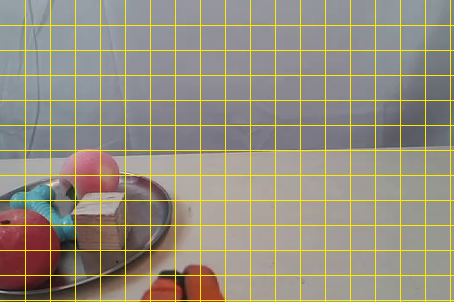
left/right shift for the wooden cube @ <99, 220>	3.6in left
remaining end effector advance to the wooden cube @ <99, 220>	13.0in
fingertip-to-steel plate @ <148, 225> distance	16.3in
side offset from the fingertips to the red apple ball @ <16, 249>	6.3in left
